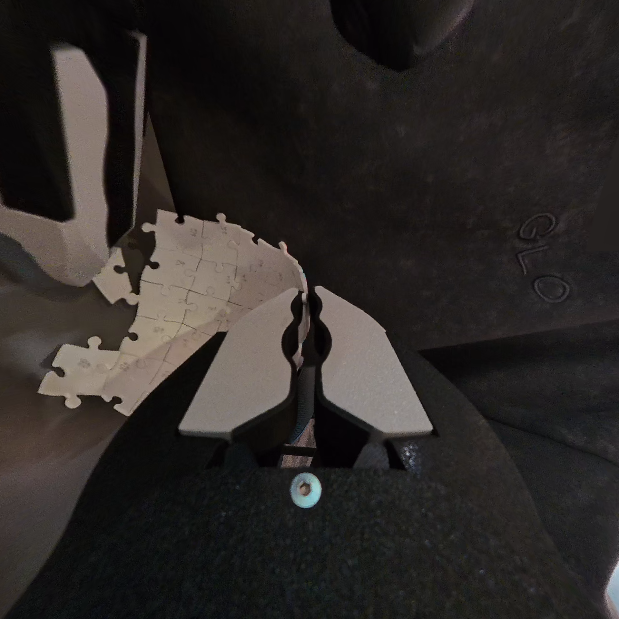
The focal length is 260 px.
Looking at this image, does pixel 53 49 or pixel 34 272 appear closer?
pixel 53 49

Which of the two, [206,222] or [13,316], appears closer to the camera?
[13,316]

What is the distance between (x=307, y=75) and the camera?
171 mm

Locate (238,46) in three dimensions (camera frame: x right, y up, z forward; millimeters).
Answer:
(-47, 173, 171)

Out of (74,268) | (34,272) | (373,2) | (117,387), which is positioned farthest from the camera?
(117,387)

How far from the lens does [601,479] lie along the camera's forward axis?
0.219 meters

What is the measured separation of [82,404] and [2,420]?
0.029 m

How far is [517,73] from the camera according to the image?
0.154m

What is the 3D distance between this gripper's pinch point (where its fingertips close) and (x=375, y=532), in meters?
0.111

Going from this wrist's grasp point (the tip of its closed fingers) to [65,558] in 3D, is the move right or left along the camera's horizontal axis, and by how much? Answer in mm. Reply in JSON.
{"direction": "left", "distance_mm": 40}

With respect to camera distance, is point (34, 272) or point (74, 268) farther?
point (34, 272)

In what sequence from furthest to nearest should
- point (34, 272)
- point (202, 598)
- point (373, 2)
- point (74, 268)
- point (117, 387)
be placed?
point (117, 387) > point (34, 272) > point (74, 268) > point (373, 2) > point (202, 598)

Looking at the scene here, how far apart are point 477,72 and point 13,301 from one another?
0.903 ft

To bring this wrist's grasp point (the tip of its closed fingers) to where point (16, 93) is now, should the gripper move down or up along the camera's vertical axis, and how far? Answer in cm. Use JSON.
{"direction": "up", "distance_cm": 3.1}

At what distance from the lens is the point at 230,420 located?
6.5cm

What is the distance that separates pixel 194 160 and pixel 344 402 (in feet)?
0.714

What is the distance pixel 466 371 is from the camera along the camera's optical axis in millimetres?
250

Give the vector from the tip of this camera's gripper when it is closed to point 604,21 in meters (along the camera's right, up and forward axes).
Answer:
(0.164, 0.149, 0.000)

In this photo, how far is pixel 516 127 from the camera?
162mm

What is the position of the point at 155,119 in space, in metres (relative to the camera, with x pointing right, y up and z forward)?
(-0.114, 0.141, 0.192)

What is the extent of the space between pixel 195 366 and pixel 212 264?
0.101 metres

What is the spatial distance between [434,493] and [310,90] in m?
0.221

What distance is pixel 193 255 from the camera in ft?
0.538

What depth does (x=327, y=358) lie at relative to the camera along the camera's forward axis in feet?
0.273

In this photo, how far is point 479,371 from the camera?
0.246 meters

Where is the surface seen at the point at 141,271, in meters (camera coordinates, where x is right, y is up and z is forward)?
(-0.113, 0.026, 0.175)

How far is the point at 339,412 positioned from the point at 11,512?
15.0 cm
